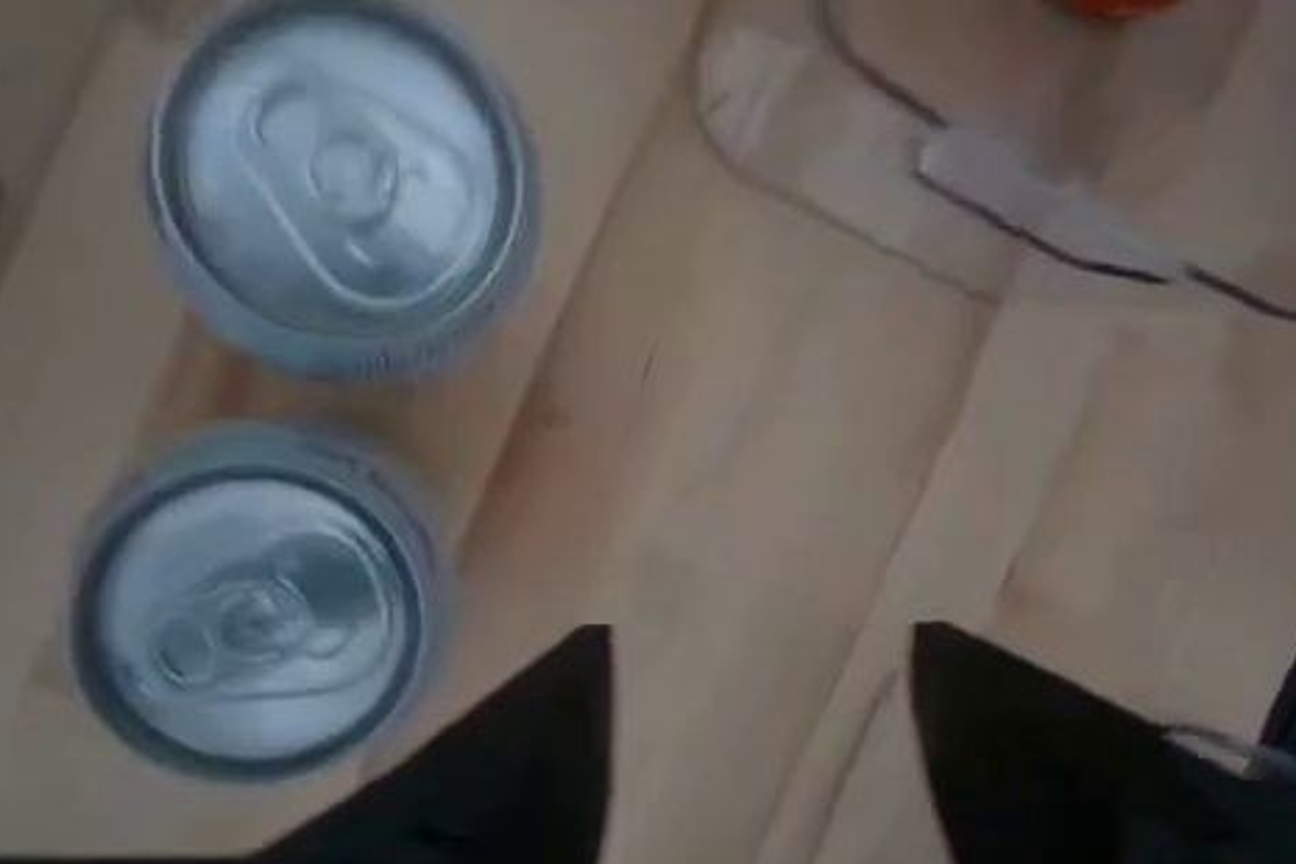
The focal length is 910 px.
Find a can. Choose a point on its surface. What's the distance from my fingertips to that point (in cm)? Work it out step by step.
Where the fingertips would meet: at (753, 667), depth ≈ 11.0 cm
Can: at (344, 196), depth ≈ 14.2 cm
Ahead = object depth - fingertip depth = 14.2 - 11.0 = 3.2 cm
Right of the fingertips ≈ -6.2 cm
Down from the fingertips ≈ -6.9 cm
Straight-line distance = sqrt(ahead^2 + right^2 + down^2) = sqrt(3.2^2 + (-6.2)^2 + (-6.9)^2) = 9.8 cm
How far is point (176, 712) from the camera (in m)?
0.146
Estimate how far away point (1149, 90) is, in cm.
32.1
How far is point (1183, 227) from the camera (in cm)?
33.3
